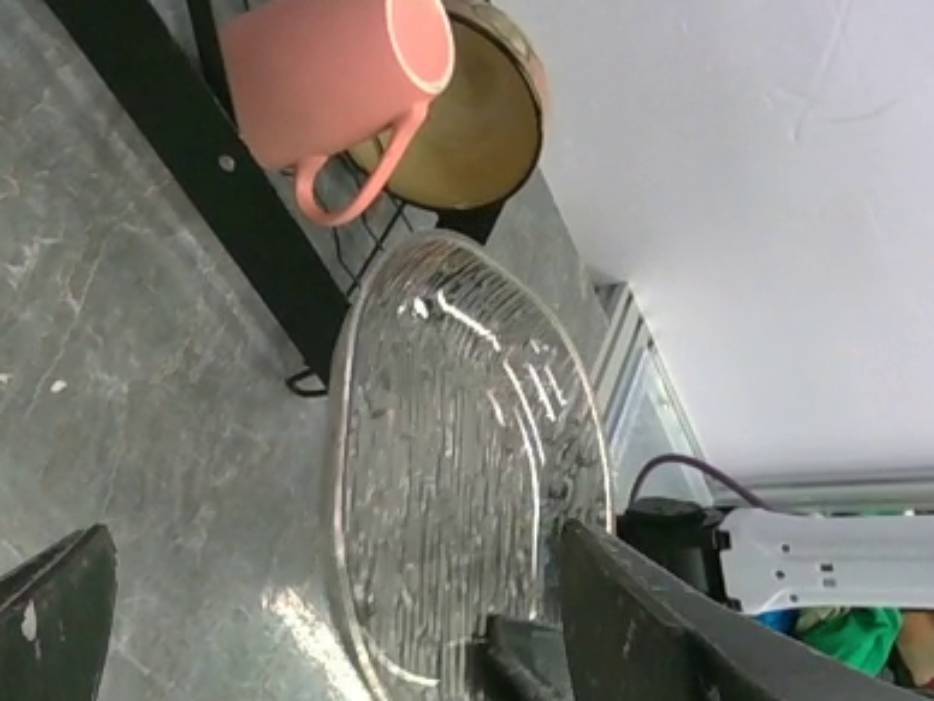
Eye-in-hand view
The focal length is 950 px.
The salmon-pink mug at x=330, y=59 within 15 cm of the fingers' ends? Reply YES or NO. NO
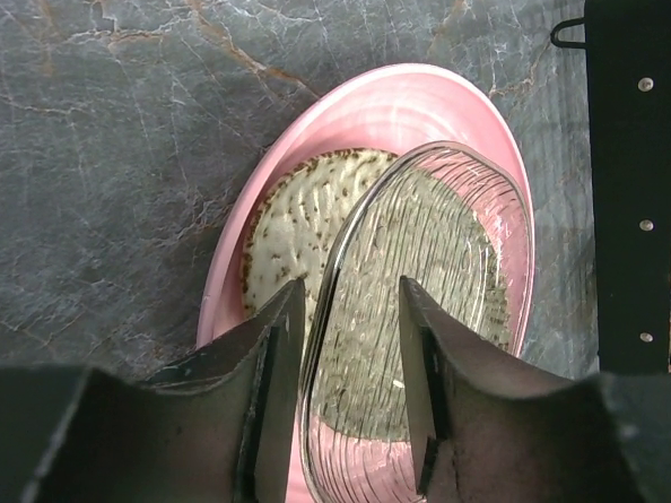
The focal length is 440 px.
The speckled plate at x=287, y=226 within 2 cm of the fingers' ends? Reply YES or NO. NO
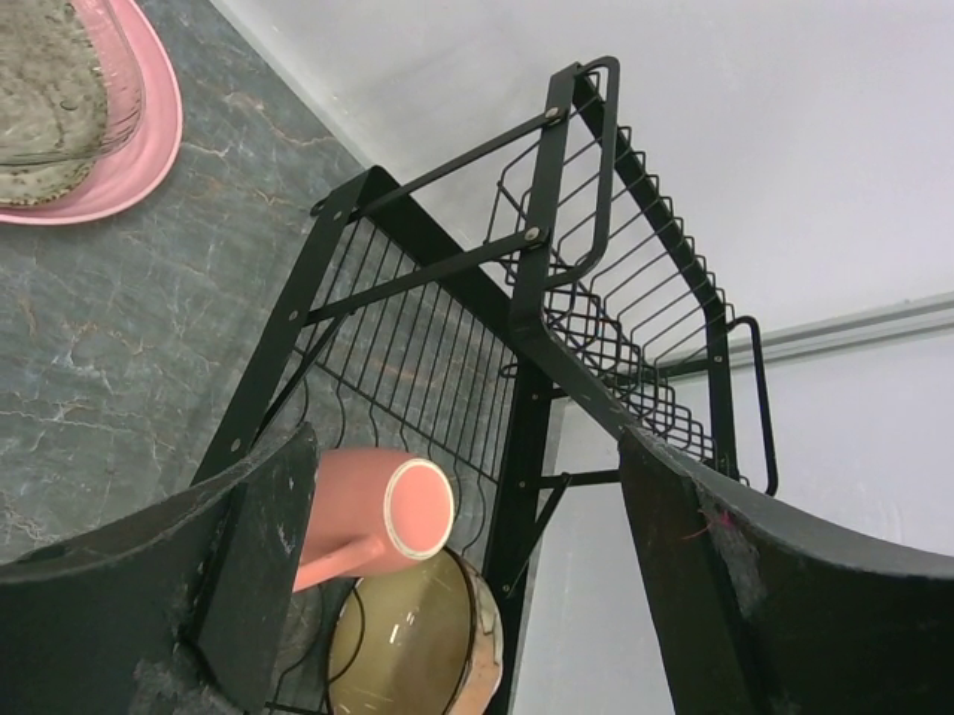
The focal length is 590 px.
The salmon-pink mug at x=365, y=522 within 30 cm of the fingers' ends? Reply YES or NO. YES
